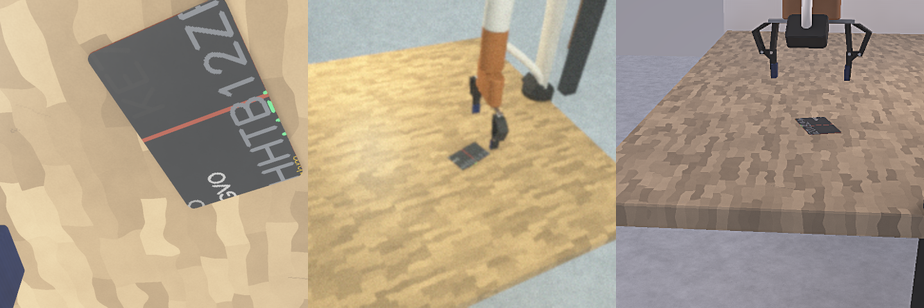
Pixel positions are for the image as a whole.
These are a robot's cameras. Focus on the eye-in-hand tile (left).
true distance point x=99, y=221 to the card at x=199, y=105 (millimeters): 83
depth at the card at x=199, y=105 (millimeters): 190
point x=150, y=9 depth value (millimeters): 168
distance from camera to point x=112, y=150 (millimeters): 210
